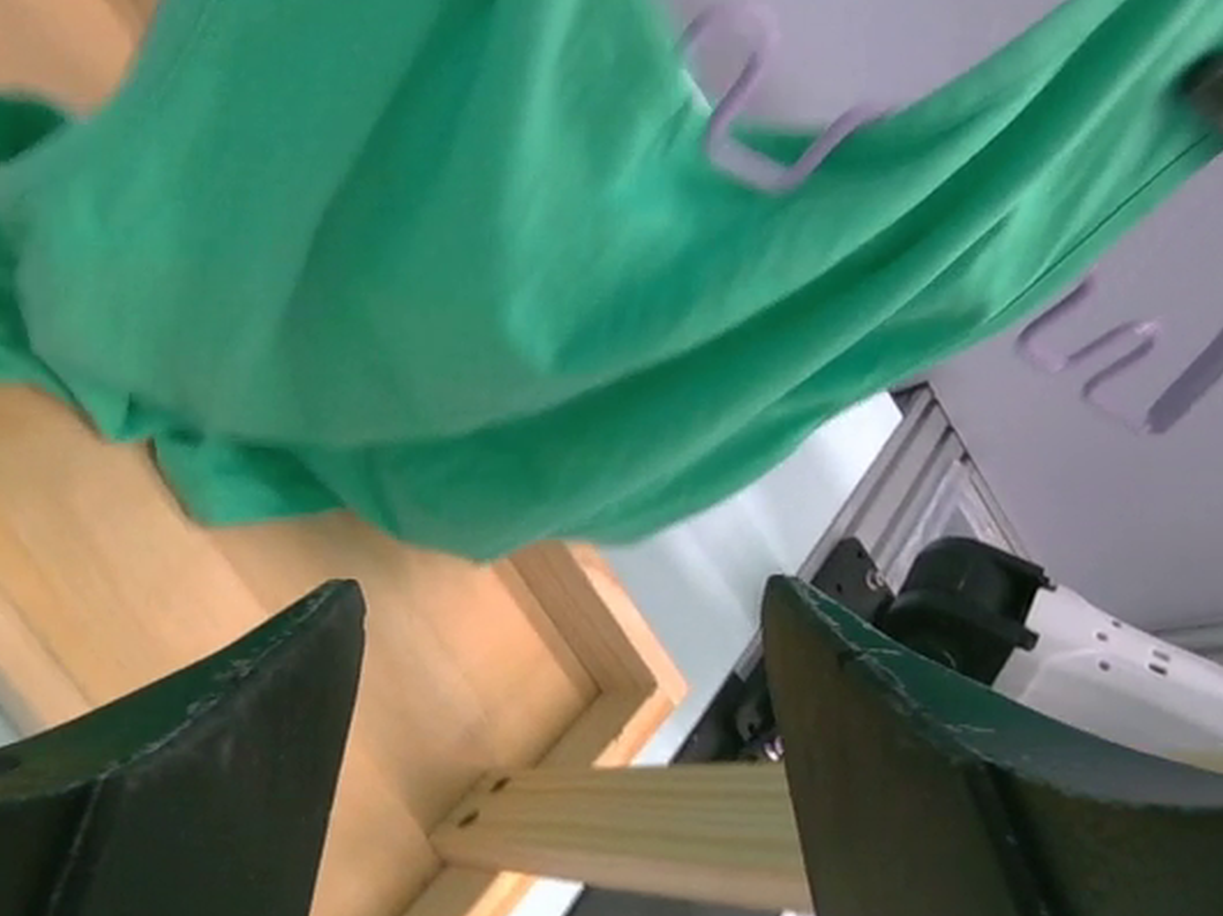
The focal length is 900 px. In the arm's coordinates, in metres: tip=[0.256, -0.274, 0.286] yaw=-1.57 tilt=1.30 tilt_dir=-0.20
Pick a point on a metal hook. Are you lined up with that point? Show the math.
Metal hook: pixel (764, 174)
Going straight down, the gripper lands at: (159, 732)
Gap right in the image ≈ 0.074 m
Gap up in the image ≈ 0.128 m
Image right, in the arm's axes = (cos(yaw), sin(yaw)) = (cos(-1.57), sin(-1.57)) = (0.001, -1.000)
Image up, in the arm's axes = (-sin(yaw), cos(yaw)) = (1.000, 0.001)
Move = gap right × image right + gap up × image up = 0.074 × (0.001, -1.000) + 0.128 × (1.000, 0.001) = (0.128, -0.074) m
Goal = tip + move = (0.256, -0.274) + (0.128, -0.074) = (0.384, -0.348) m
Distance to move = √(0.128² + (-0.074)²) = 0.148 m
Lined up (within 0.02 m)? 0.148 ≥ 0.02, so no
